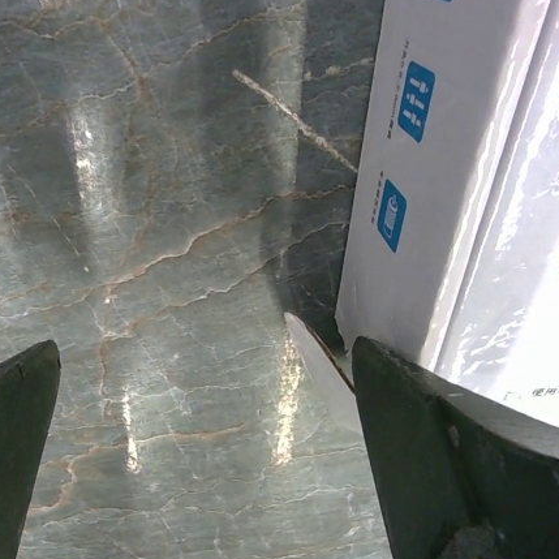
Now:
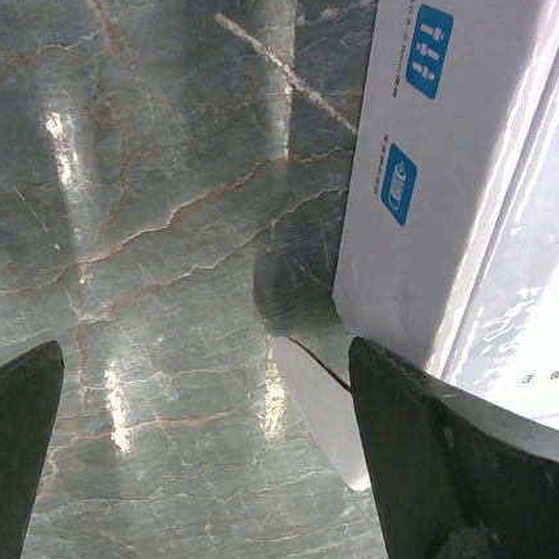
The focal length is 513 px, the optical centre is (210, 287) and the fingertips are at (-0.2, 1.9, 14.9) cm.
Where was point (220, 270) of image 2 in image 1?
[233, 294]
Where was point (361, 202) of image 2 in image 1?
[360, 232]
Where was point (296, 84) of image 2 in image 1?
[303, 130]
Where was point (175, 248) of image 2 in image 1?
[192, 272]
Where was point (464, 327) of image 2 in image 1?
[448, 344]
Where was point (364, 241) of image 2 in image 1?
[362, 267]
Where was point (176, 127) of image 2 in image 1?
[196, 165]
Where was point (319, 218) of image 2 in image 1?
[324, 248]
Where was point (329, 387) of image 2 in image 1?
[332, 405]
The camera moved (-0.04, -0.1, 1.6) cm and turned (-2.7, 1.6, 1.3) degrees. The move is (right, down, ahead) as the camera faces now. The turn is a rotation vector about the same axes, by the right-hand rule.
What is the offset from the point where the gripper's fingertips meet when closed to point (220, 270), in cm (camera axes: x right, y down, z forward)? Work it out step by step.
Same point in image 1: (233, 294)
Lens distortion: small
With the camera's turn undone = (233, 294) rotated by (2.7, -1.6, -1.3) degrees = (219, 269)
Shift in x = 219 - 220 = -1 px, too small to triangulate
Estimated depth: about 17.0 cm
Right of the camera = (x - centre x) * depth / focal length = (220 - 210) * 17.0 / 513 = 0.3 cm
Down from the camera = (y - centre y) * depth / focal length = (270 - 287) * 17.0 / 513 = -0.6 cm
Offset = (right, down, depth) - fingertips = (0.3, -0.6, 17.0) - (-0.2, 1.9, 14.9) = (0.5, -2.5, 2.1) cm
Is that point where the fingertips would close? no
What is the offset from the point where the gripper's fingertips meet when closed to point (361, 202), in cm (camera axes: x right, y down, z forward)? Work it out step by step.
Same point in image 1: (360, 232)
Lens distortion: small
With the camera's turn undone = (360, 232) rotated by (2.7, -1.6, -1.3) degrees = (344, 205)
Shift in x = 344 - 361 = -17 px
Pixels from centre = 344 - 210 = 134 px
Depth = (focal length * move right - pixels from centre * move ahead) / shift = (513 * (-0.04) - 134 * 1.6) / (-17) = (-20.52 - 214.4) / (-17) = -234.92 / (-17) = 13.8 cm
Right of the camera = (x - centre x) * depth / focal length = (361 - 210) * 13.8 / 513 = 4.1 cm
Down from the camera = (y - centre y) * depth / focal length = (202 - 287) * 13.8 / 513 = -2.3 cm
Offset = (right, down, depth) - fingertips = (4.1, -2.3, 13.8) - (-0.2, 1.9, 14.9) = (4.3, -4.2, -1.1) cm
Is that point where the fingertips would close? no
